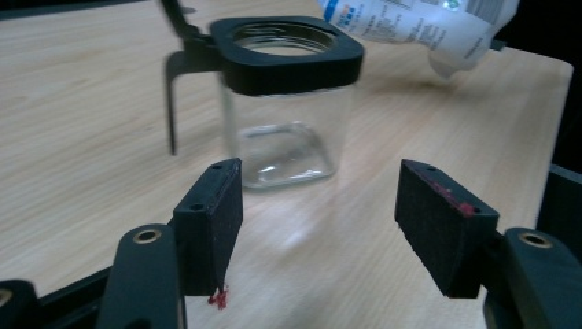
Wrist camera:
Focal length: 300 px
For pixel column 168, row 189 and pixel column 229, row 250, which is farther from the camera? That's pixel column 168, row 189.
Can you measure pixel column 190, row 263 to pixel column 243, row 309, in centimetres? Approximately 7.2cm.
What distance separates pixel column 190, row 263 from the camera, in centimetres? Roughly 7.1cm from the viewpoint.
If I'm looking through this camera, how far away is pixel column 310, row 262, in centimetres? Pixel column 310, row 262 sits about 15.0cm away.
